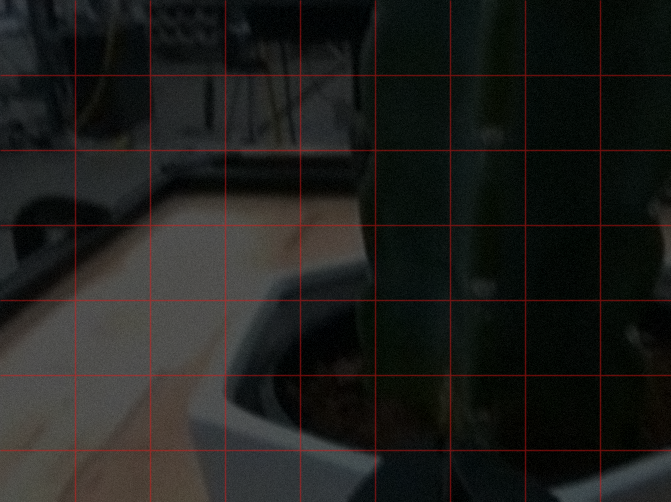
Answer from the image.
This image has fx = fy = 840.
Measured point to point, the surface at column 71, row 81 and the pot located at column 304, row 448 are 165 in apart.
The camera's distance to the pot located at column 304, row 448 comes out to 6 in.
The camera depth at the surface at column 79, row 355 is 20 in.
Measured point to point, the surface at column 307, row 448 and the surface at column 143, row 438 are 11 in apart.
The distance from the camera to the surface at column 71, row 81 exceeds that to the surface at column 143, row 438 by 144 in.
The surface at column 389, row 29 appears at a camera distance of 7 in.
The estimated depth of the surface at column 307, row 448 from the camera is 6 in.
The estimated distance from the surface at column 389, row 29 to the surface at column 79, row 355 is 15 in.
